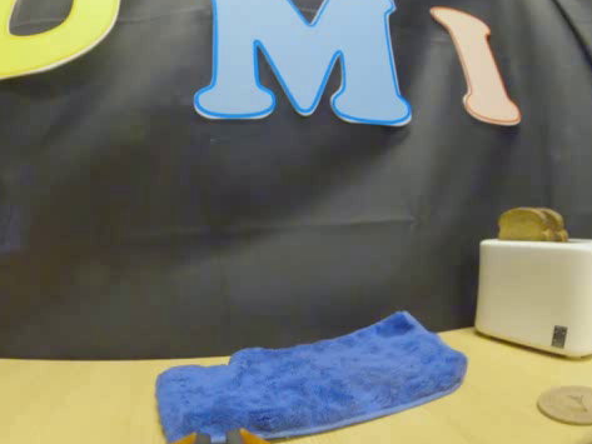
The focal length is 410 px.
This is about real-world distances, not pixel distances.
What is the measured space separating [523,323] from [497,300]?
7.0 cm

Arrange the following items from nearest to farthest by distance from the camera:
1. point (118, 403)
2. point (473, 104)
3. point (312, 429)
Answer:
point (312, 429) → point (118, 403) → point (473, 104)

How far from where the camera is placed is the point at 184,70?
53.5cm

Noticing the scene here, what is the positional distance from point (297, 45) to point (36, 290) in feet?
1.928

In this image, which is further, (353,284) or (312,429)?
(353,284)

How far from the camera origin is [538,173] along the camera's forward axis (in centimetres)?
75.0

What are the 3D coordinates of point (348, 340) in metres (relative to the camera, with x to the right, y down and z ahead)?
(0.077, 0.182, 0.524)

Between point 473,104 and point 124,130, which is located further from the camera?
point 473,104

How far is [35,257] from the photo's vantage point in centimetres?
46.8

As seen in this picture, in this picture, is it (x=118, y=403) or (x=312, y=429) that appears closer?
(x=312, y=429)

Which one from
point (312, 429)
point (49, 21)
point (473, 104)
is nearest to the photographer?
point (312, 429)

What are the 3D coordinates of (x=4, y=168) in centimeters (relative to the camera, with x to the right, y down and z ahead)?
(-39.9, -10.0, 44.7)

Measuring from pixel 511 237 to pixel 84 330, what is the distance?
67.0 centimetres

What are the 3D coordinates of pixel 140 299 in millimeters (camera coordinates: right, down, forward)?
(-217, 123, 520)

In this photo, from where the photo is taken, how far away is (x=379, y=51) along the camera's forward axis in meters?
0.645

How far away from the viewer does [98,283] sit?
1.643 ft

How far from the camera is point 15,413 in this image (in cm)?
30.4

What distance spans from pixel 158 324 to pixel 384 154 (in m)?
0.462

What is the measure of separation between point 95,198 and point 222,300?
0.804ft

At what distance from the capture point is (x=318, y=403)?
1.145 ft

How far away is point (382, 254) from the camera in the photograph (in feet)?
2.046

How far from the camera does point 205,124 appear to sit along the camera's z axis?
1.785 feet

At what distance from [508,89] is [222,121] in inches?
25.02
